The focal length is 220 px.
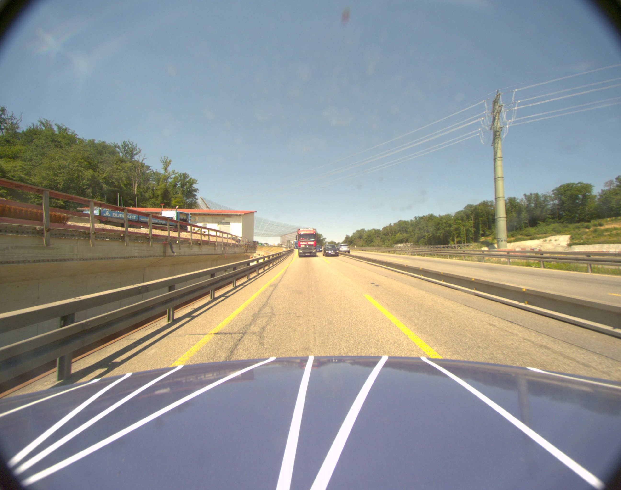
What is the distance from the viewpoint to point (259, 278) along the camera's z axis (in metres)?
11.6

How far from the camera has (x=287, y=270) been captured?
594 inches

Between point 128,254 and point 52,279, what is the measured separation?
2.63m

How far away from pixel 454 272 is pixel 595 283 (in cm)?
468

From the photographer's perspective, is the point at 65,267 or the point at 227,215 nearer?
the point at 65,267

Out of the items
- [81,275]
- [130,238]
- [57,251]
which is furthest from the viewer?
[130,238]

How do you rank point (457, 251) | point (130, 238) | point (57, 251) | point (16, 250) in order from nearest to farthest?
point (16, 250) → point (57, 251) → point (130, 238) → point (457, 251)

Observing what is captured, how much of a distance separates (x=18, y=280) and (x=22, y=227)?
1892mm

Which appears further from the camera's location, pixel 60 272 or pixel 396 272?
pixel 396 272

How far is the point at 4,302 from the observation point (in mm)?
6979

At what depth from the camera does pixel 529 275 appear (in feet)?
33.5

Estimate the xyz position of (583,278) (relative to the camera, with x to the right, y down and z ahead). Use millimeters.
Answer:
(11210, 1279, 8977)

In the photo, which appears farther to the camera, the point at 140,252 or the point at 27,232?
the point at 140,252

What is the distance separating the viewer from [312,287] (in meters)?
8.62

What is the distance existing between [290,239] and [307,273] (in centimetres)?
3219

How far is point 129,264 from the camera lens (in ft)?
36.1

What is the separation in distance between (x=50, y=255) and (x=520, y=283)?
661 inches

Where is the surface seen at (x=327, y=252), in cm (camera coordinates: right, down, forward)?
(222, 64, 3028)

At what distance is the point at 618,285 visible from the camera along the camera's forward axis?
7.56 meters

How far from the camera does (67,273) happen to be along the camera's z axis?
8.30m

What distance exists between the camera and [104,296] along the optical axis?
1047 centimetres

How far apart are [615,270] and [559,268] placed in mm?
1908

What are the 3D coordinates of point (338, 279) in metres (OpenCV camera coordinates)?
(1.32, 1.54, 10.62)
